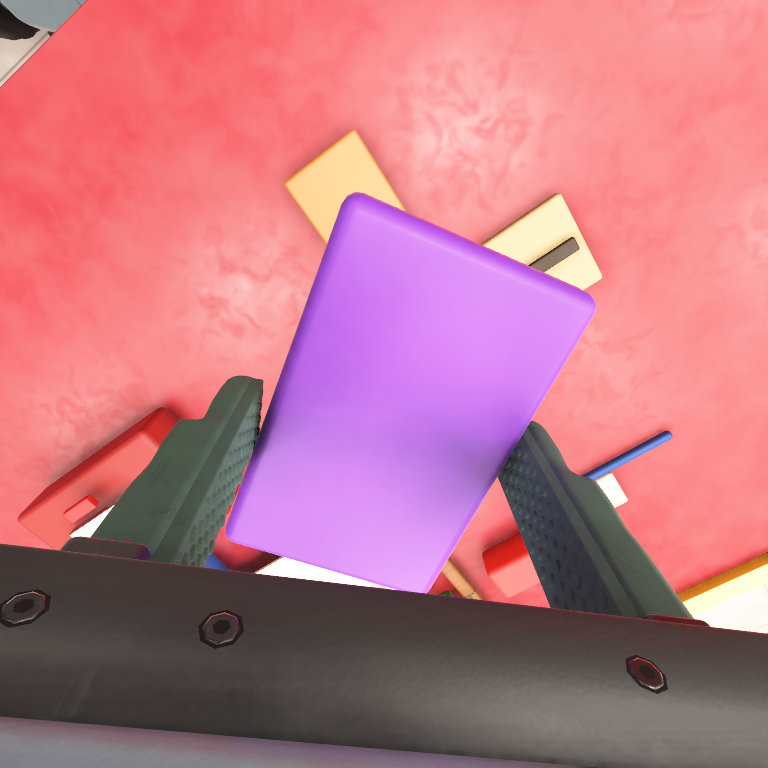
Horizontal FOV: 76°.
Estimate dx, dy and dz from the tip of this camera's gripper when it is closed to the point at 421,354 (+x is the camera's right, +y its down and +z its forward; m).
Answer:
(0.009, -0.021, -0.025)

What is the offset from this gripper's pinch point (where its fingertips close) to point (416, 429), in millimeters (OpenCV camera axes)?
(9, -1, -16)

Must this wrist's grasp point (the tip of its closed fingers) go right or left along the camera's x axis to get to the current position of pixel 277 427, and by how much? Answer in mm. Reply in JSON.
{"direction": "left", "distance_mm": 30}

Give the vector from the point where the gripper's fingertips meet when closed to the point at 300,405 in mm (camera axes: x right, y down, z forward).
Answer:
(-23, -7, -20)

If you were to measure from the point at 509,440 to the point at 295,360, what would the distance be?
6.3 centimetres

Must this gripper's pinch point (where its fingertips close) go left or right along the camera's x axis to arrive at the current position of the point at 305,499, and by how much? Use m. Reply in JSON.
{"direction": "left", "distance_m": 0.023}

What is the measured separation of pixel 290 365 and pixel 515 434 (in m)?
0.065

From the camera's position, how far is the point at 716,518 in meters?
0.715

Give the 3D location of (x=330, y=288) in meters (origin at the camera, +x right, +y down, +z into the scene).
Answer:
(-0.013, -0.023, 0.120)

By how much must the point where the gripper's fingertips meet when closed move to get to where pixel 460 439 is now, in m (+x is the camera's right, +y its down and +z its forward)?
(0.021, 0.002, -0.014)

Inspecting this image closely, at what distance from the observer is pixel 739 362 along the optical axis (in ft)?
2.014

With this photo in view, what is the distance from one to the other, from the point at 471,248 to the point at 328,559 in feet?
0.336

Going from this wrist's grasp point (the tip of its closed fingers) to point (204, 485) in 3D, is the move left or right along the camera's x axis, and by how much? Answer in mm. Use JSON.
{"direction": "left", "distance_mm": 35}

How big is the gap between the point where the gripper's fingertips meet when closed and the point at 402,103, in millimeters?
446

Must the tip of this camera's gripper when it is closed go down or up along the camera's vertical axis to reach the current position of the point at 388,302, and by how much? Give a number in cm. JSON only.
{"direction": "up", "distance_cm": 3.3}

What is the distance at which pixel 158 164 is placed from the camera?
0.506 metres

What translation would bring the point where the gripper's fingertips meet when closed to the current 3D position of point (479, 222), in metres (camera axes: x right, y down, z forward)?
(0.104, -0.190, 0.385)

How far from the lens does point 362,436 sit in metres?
0.137

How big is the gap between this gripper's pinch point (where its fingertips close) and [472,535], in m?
0.616

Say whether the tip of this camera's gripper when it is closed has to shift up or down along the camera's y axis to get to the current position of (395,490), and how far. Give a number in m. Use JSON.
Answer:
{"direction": "down", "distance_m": 0.018}
